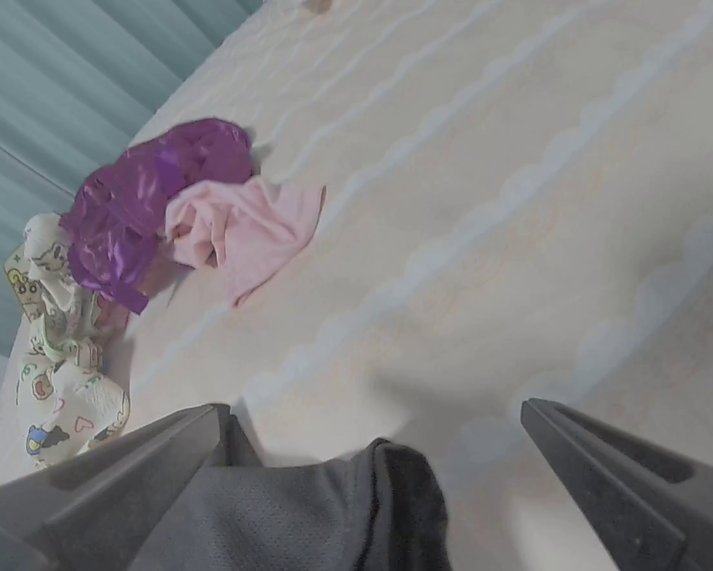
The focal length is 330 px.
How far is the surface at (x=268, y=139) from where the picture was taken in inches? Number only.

11.8

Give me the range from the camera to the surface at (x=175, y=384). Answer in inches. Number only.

8.9

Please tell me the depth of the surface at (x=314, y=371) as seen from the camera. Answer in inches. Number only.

6.4

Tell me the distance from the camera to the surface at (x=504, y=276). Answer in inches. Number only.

5.1

